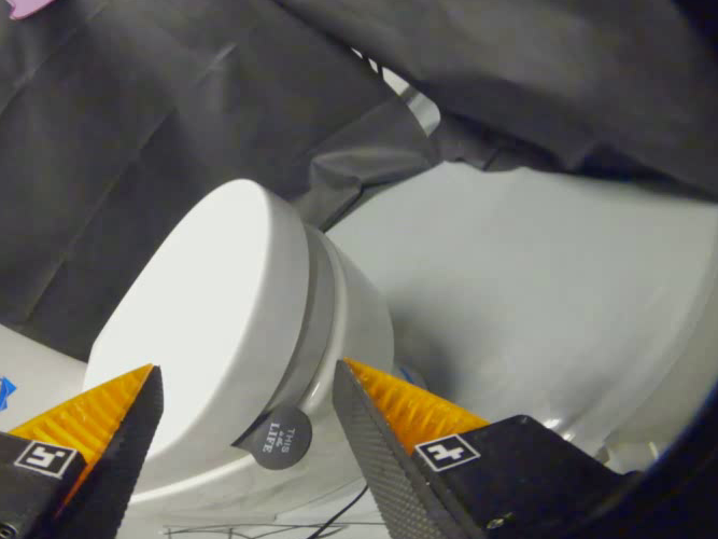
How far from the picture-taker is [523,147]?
24.64 inches

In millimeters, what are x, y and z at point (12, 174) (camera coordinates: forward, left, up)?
(507, 852, 260)

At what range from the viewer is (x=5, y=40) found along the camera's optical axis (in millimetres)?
290

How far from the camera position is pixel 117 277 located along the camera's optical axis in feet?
2.851

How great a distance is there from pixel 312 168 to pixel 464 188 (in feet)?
1.577

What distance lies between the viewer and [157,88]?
0.650 m

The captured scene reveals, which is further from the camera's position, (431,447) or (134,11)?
(134,11)

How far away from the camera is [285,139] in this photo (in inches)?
34.93

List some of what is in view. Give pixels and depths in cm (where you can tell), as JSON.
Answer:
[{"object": "small dark round tag", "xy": [275, 438]}, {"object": "black cloth wall", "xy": [154, 86], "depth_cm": 64.1}, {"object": "seat", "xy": [318, 313]}]

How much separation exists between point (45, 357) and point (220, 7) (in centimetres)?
99.7

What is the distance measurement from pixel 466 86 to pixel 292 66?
50.0cm

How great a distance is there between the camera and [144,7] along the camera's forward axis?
1.562ft

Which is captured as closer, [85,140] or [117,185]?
[85,140]

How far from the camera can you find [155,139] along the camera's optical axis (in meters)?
0.726

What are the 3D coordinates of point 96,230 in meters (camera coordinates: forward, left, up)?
(0.752, 0.716, 0.112)

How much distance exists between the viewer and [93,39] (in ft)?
1.513

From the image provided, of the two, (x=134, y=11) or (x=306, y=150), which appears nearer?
(x=134, y=11)

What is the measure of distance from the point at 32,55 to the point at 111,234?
643 mm
